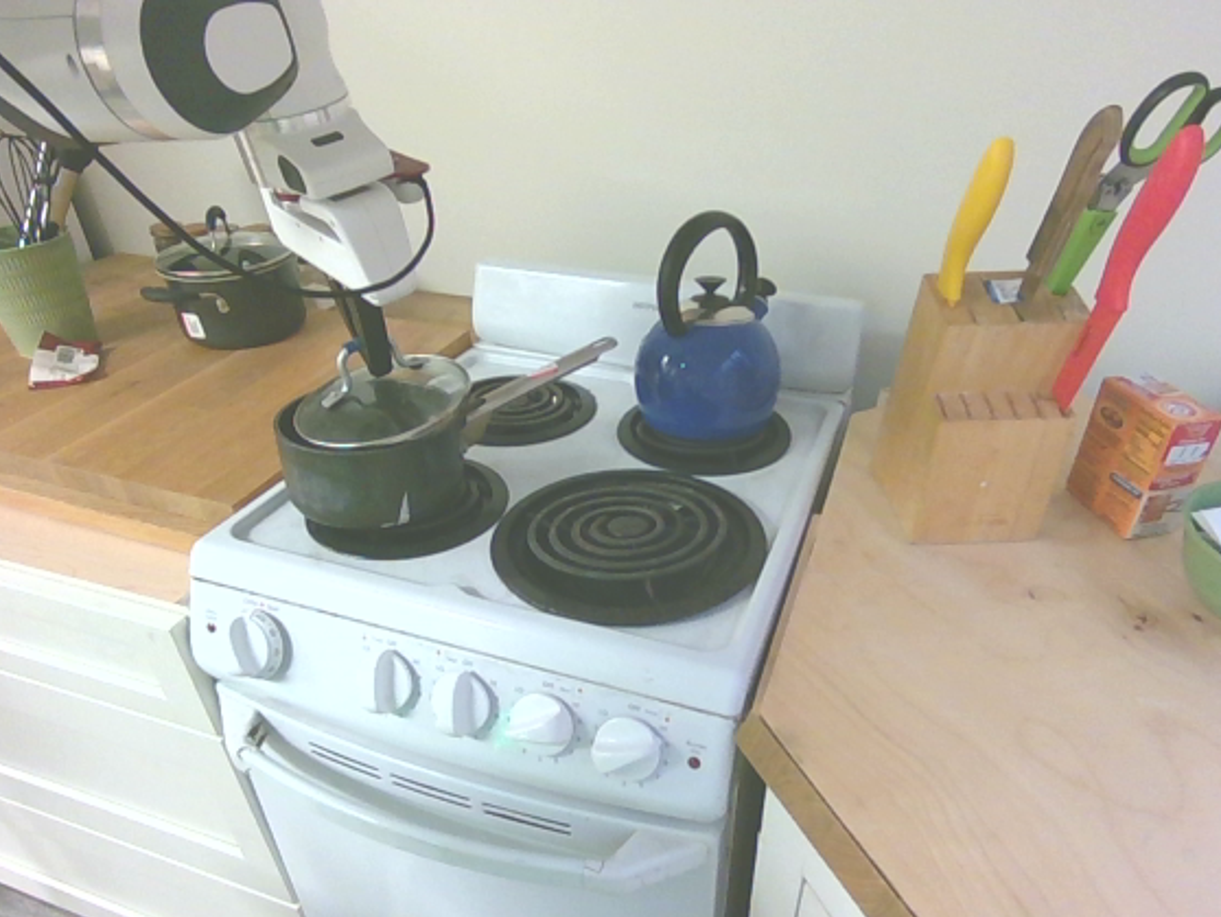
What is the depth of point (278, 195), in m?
0.62
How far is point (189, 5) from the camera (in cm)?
46.1
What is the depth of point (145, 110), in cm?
48.9
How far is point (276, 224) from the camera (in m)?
0.71
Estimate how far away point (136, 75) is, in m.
0.47
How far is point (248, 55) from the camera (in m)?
0.50
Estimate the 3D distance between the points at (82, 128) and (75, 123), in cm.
0.4
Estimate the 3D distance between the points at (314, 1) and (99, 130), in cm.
16.0
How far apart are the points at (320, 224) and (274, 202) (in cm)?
9.5
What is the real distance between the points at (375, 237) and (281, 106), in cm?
10.0
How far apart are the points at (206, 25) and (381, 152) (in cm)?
12.8
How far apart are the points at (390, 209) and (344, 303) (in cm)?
13.1
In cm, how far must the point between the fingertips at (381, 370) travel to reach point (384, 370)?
0.9
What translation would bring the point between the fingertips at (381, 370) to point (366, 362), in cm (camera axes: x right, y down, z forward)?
-0.9, -0.5, -1.4
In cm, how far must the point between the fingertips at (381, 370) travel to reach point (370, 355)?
2.7
